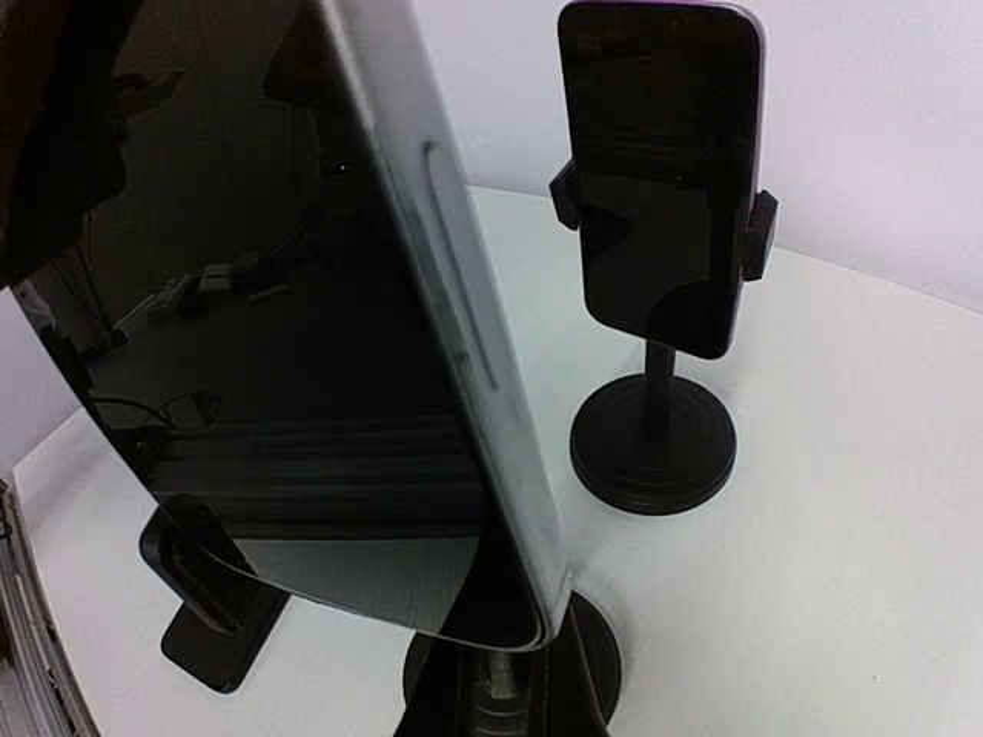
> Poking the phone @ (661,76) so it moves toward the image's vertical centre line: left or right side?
right
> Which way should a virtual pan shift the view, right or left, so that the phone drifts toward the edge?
left
